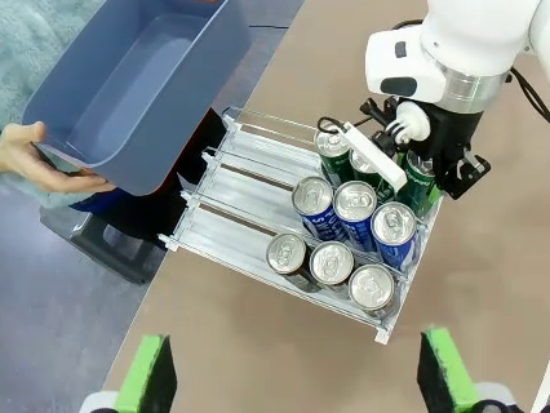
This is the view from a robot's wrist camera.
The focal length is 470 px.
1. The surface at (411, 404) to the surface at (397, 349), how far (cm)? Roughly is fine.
8
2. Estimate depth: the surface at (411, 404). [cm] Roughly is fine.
55
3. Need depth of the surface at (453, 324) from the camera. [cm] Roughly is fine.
58
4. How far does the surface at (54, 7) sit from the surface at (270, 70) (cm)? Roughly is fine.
40
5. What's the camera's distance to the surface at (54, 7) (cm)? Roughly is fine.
59
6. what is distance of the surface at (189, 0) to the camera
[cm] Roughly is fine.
62
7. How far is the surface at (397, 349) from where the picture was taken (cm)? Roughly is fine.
59
